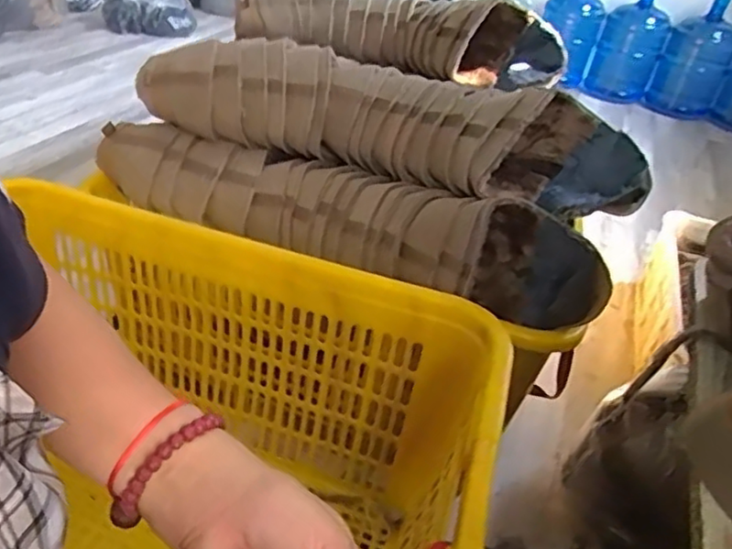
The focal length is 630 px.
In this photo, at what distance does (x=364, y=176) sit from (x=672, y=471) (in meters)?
0.573

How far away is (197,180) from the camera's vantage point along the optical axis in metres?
0.946

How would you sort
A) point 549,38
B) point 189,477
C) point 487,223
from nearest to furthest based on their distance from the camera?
1. point 189,477
2. point 487,223
3. point 549,38

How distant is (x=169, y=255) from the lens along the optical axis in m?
0.842

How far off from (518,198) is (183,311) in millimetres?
488

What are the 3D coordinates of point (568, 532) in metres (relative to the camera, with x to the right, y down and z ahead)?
(0.319, 0.411, 1.073)

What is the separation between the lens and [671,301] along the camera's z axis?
4.675ft

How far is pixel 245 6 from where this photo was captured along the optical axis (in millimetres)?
1389

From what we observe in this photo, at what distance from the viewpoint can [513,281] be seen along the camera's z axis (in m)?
0.857

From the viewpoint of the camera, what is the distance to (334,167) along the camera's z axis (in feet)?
3.299

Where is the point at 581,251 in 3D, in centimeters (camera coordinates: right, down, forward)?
(24.7, -2.8, 77.1)

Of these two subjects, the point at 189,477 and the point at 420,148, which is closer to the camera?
the point at 189,477

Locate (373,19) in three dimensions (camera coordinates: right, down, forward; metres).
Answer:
(0.012, -0.587, 1.447)

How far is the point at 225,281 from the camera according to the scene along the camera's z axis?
83.5 centimetres

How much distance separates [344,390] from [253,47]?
55.0 centimetres

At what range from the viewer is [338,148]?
1.000 m

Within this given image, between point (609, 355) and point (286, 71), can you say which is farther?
point (609, 355)

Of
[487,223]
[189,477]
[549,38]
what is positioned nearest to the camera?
[189,477]

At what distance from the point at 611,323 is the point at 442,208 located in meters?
0.939

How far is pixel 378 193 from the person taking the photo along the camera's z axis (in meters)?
0.927

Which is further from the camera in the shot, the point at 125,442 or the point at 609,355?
the point at 609,355

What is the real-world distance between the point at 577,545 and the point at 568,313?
46.8cm

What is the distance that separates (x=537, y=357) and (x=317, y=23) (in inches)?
37.17
